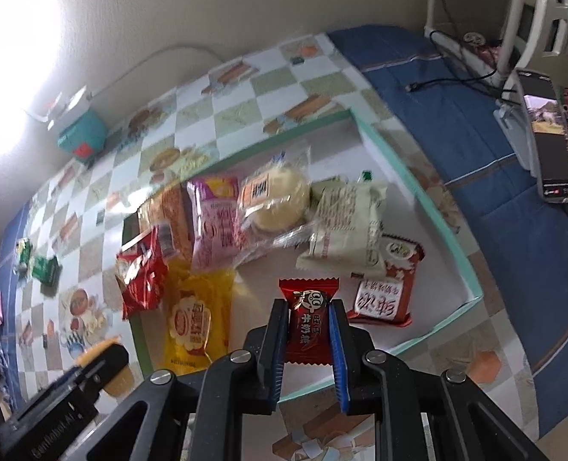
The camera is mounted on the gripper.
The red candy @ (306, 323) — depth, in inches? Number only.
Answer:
4.3
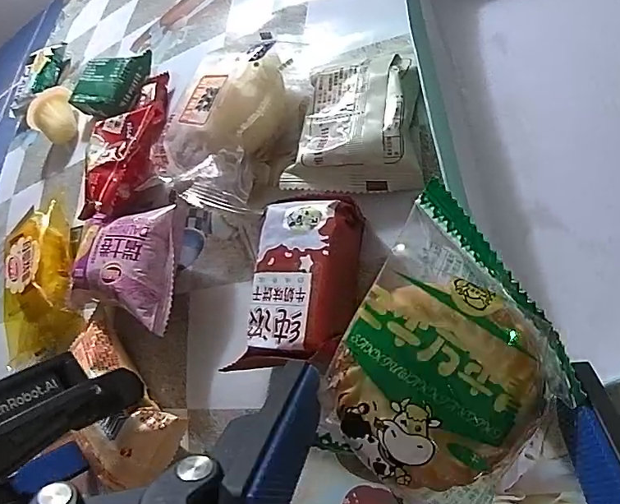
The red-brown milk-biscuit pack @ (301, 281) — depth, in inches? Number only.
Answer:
8.0
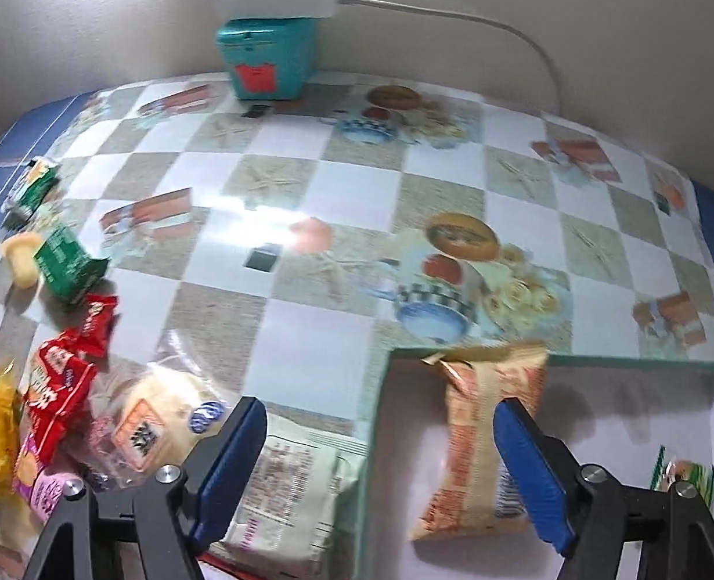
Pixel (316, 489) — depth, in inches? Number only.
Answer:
5.9
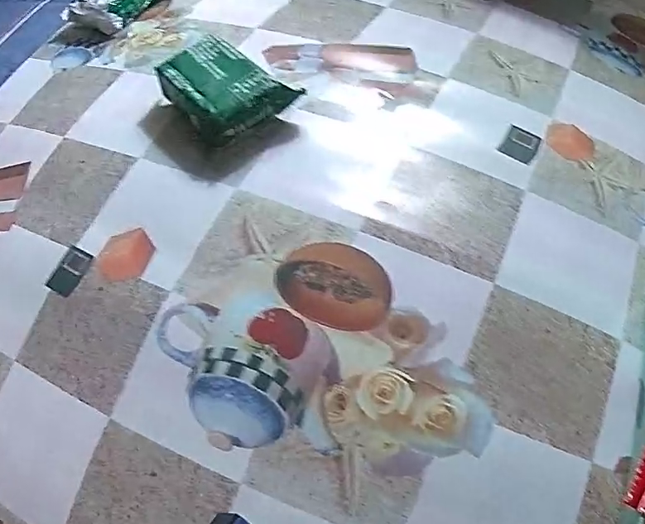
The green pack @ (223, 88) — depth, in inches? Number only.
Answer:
10.1
